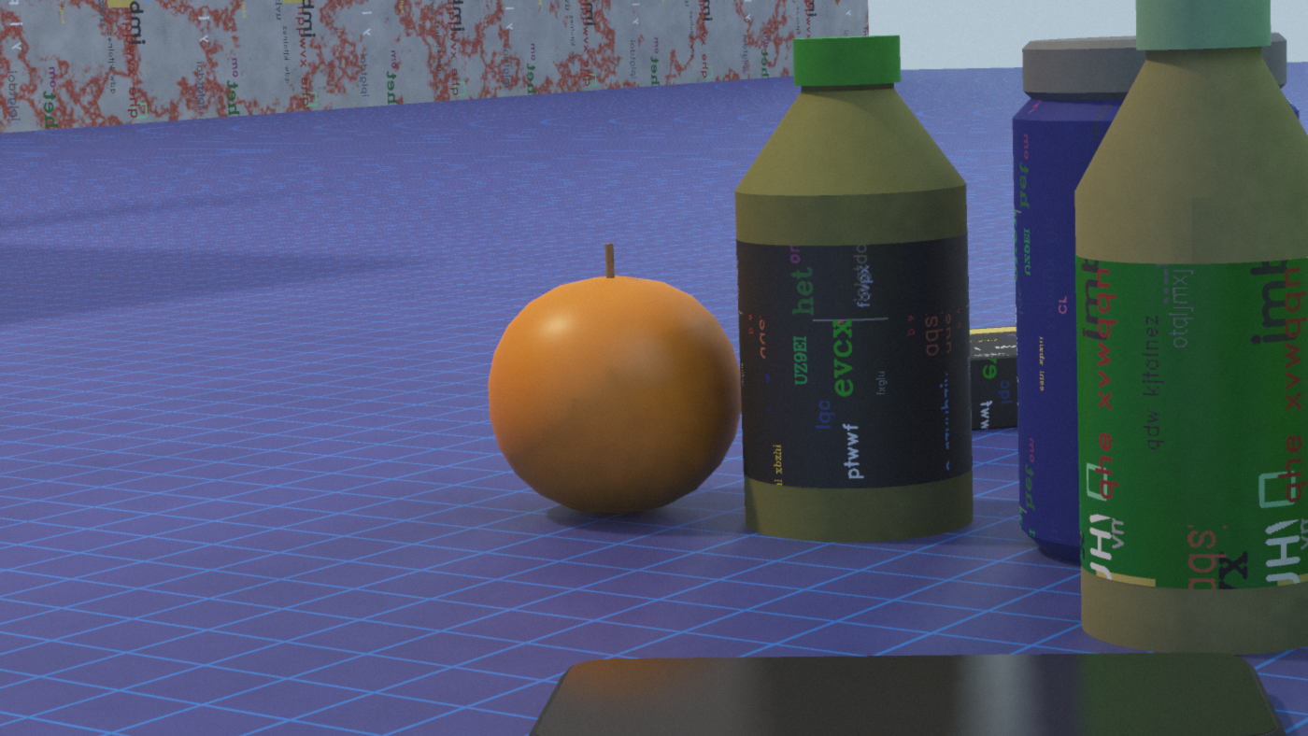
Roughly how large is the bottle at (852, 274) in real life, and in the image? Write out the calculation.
True size ≈ 13.9 cm
Endpoints: (846, 36), (860, 541)
Apparent size = √((860 − 846)² + (541 − 36)²) = 505 px
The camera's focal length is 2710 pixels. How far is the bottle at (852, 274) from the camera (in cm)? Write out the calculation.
Distance from the camera = focal length × true size / apparent size = 2710 × 13.9 / 505 = 74.6 cm
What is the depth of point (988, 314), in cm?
127.6
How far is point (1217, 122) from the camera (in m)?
0.596
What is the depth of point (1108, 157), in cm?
60.9
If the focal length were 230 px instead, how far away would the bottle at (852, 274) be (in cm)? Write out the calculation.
Distance from the camera = focal length × true size / apparent size = 230 × 13.9 / 505 = 6.3 cm
